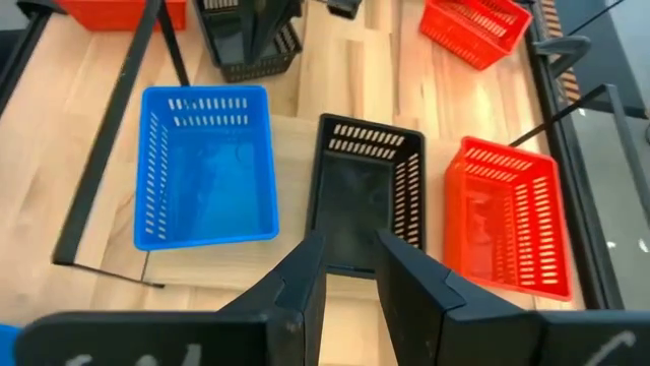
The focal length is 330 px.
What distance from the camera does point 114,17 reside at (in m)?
0.428

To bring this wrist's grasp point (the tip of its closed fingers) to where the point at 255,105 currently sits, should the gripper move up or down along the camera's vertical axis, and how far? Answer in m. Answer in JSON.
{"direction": "up", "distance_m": 0.100}

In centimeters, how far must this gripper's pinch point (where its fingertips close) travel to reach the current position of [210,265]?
24.2

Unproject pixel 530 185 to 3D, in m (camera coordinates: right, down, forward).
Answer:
(0.240, 0.001, 0.380)

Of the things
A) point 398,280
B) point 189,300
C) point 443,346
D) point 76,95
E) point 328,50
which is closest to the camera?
point 443,346

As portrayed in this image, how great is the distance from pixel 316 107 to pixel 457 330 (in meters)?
0.418

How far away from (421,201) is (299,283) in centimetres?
26.6

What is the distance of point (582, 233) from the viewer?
43.8cm

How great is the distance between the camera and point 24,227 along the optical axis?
33.4 cm

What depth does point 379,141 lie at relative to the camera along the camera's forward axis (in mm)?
358

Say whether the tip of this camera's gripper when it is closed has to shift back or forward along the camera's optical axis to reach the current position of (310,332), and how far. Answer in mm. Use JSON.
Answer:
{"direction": "back", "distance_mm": 40}

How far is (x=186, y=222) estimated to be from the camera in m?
0.321

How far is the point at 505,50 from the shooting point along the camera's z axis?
49.1cm

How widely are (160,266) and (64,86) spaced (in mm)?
281

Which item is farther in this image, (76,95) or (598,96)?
(76,95)

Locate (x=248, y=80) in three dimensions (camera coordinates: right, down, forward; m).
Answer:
(-0.101, -0.141, 0.449)

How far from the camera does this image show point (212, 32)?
1.543ft

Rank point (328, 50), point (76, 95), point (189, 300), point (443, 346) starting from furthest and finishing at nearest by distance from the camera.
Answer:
point (328, 50) → point (76, 95) → point (189, 300) → point (443, 346)

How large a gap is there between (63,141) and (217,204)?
21.1 centimetres

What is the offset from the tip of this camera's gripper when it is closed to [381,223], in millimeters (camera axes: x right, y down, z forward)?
(53, 23, 250)

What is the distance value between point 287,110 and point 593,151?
0.516 meters

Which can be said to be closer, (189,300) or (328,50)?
(189,300)

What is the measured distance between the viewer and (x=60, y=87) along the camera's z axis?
0.405m

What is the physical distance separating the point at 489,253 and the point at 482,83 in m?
0.292

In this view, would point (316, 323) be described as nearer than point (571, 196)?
Yes

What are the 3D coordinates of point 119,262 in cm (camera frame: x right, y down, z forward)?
(-20.9, 8.0, 33.6)

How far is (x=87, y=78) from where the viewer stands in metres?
0.417
